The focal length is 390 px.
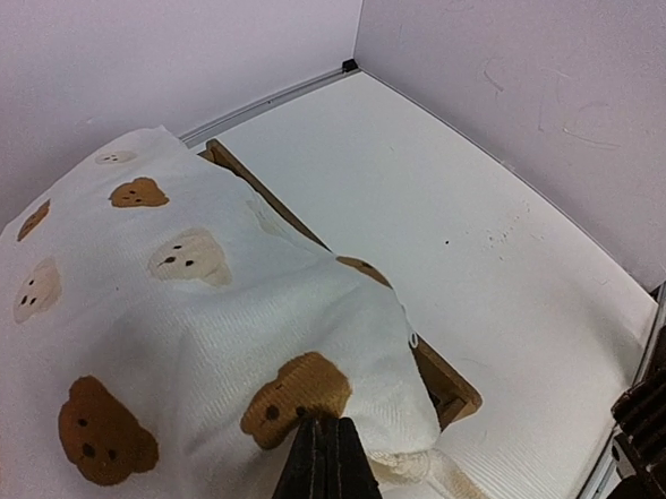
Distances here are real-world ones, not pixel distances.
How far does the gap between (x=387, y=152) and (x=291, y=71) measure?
0.841ft

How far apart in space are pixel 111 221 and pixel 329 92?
0.560 metres

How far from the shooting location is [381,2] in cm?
62.6

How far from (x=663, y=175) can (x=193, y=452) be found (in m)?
0.631

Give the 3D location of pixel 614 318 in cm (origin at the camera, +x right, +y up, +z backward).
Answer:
(41.3, -10.5, -45.7)

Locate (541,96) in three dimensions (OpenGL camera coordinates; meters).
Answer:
(0.327, 0.236, -0.509)

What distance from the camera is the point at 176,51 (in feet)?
1.539

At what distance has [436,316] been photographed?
0.439m

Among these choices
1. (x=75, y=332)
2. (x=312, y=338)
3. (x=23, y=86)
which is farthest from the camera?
(x=23, y=86)

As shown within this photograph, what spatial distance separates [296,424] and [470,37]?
64.0cm

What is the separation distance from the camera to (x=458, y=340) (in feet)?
1.389

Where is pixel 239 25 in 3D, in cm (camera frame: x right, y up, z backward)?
(-14.4, 34.4, -51.3)

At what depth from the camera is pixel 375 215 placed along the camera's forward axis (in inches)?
20.27

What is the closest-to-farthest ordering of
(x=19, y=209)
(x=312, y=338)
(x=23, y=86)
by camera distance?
(x=312, y=338)
(x=23, y=86)
(x=19, y=209)

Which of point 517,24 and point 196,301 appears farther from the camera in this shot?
point 517,24

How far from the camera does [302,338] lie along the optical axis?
0.414 feet

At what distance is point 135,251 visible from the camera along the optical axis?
17.7 cm

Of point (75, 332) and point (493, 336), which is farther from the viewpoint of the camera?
point (493, 336)

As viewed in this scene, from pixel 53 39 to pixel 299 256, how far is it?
0.429 meters

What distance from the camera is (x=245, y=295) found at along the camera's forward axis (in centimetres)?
14.3

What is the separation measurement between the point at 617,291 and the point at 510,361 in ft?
0.825

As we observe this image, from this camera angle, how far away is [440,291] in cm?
45.9
